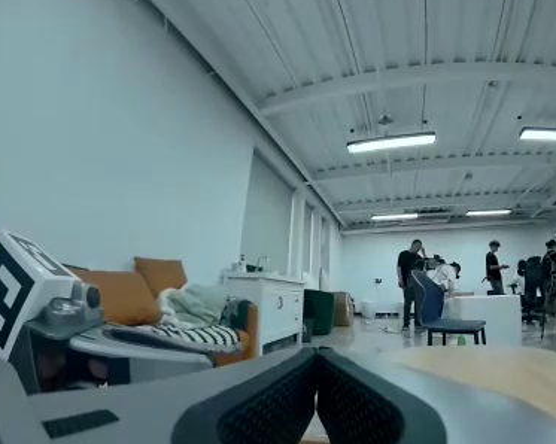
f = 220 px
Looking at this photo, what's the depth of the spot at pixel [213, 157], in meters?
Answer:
Somewhere near 2.269 meters.
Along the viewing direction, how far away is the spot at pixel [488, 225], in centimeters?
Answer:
It's 366.6 centimeters away.
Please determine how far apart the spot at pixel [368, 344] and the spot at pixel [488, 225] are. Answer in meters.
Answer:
3.997 meters or so.
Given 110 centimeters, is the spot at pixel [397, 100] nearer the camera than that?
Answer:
nope
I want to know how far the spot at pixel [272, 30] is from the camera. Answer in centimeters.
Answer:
About 181.6 centimeters from the camera.
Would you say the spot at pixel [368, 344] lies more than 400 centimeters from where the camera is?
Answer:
nope
